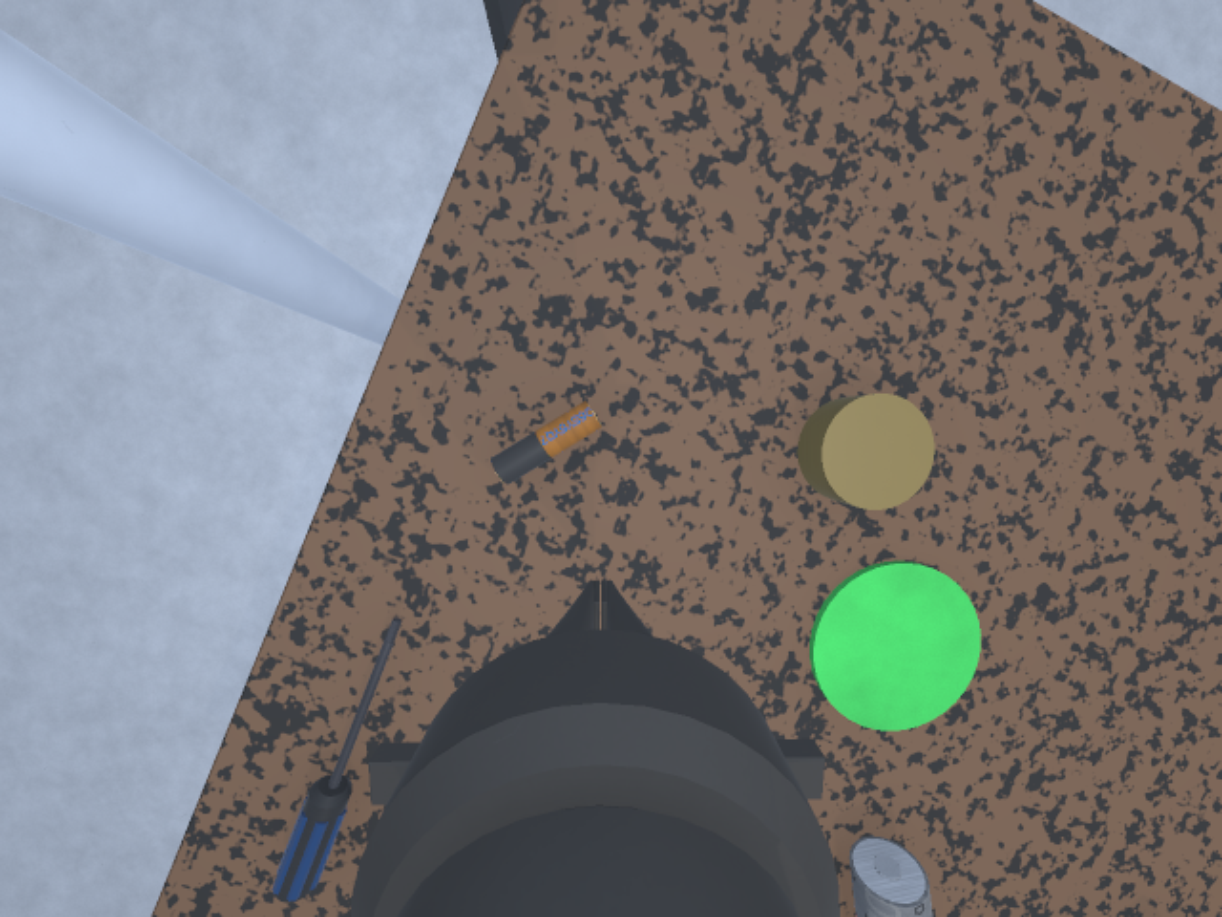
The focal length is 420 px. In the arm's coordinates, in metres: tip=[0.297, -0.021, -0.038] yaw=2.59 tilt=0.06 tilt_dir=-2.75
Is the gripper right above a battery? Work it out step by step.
Battery: pixel (545, 444)
Going straight down, the gripper lands at: (598, 570)
Gap right in the image ≈ -0.024 m
Gap up in the image ≈ 0.062 m
Image right, in the arm's axes = (cos(yaw), sin(yaw)) = (cos(2.59), sin(2.59)) = (-0.852, 0.524)
Image up, in the arm's axes = (-sin(yaw), cos(yaw)) = (-0.524, -0.852)
Move = gap right × image right + gap up × image up = -0.024 × (-0.852, 0.524) + 0.062 × (-0.524, -0.852) = (-0.012, -0.065) m
Target = tip + move = (0.297, -0.021) + (-0.012, -0.065) = (0.285, -0.086) m
Distance to move = √((-0.012)² + (-0.065)²) = 0.066 m
Lined up (within 0.02 m)? 0.066 ≥ 0.02, so no
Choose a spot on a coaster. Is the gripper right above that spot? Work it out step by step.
Coaster: pixel (894, 646)
Going straight down, the gripper lands at: (598, 570)
Gap right in the image ≈ 0.148 m
Gap up in the image ≈ -0.039 m
Image right, in the arm's axes = (cos(yaw), sin(yaw)) = (cos(2.59), sin(2.59)) = (-0.852, 0.524)
Image up, in the arm's axes = (-sin(yaw), cos(yaw)) = (-0.524, -0.852)
Move = gap right × image right + gap up × image up = 0.148 × (-0.852, 0.524) + (-0.039) × (-0.524, -0.852) = (-0.106, 0.111) m
Target = tip + move = (0.297, -0.021) + (-0.106, 0.111) = (0.191, 0.090) m
Distance to move = √((-0.106)² + 0.111²) = 0.153 m
Lined up (within 0.02 m)? 0.153 ≥ 0.02, so no
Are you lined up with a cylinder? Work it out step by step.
Cylinder: pixel (867, 449)
Going straight down, the gripper lands at: (598, 570)
Gap right in the image ≈ 0.117 m
Gap up in the image ≈ 0.060 m
Image right, in the arm's axes = (cos(yaw), sin(yaw)) = (cos(2.59), sin(2.59)) = (-0.852, 0.524)
Image up, in the arm's axes = (-sin(yaw), cos(yaw)) = (-0.524, -0.852)
Move = gap right × image right + gap up × image up = 0.117 × (-0.852, 0.524) + 0.060 × (-0.524, -0.852) = (-0.131, 0.010) m
Target = tip + move = (0.297, -0.021) + (-0.131, 0.010) = (0.166, -0.011) m
Distance to move = √((-0.131)² + 0.010²) = 0.131 m
Lined up (within 0.02 m)? 0.131 ≥ 0.02, so no
